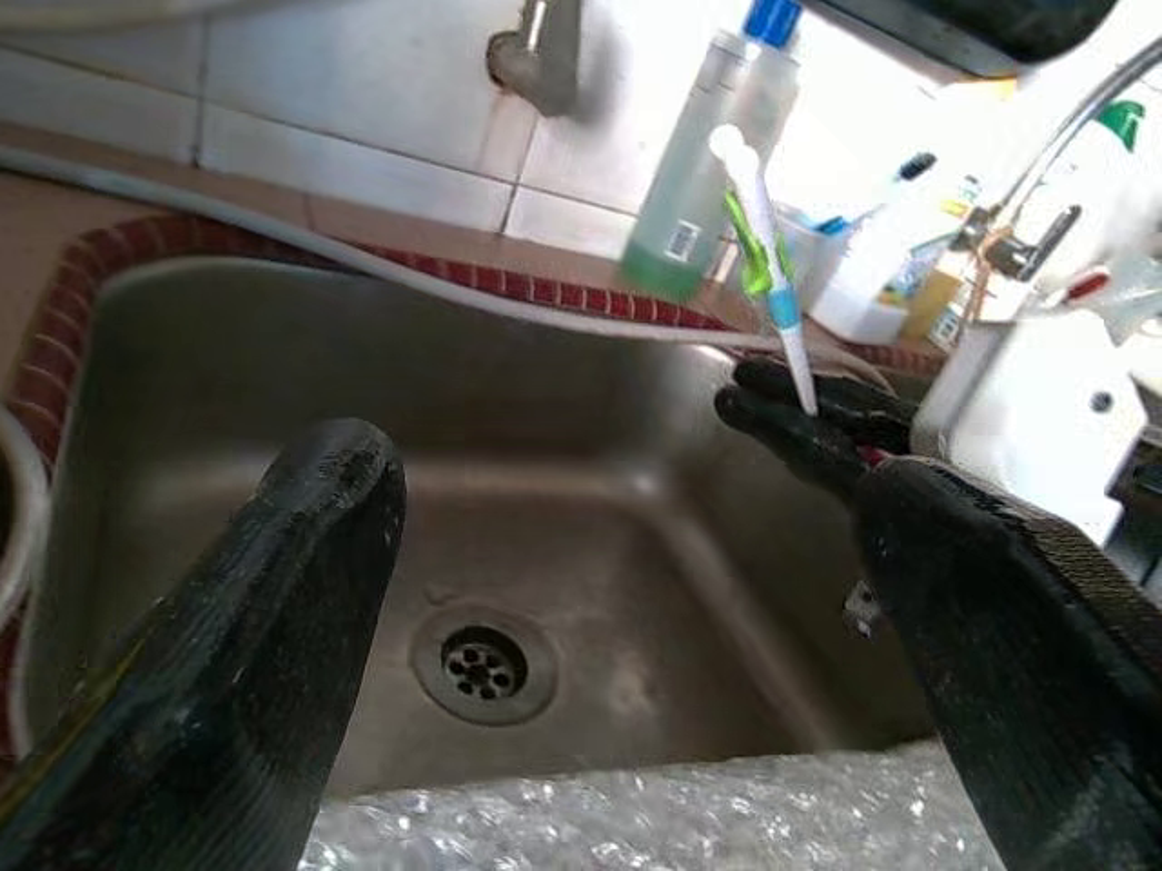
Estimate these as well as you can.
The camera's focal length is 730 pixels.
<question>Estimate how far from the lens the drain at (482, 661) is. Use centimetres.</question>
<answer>42.9 centimetres</answer>
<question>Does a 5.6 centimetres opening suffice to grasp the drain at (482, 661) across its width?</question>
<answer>no</answer>
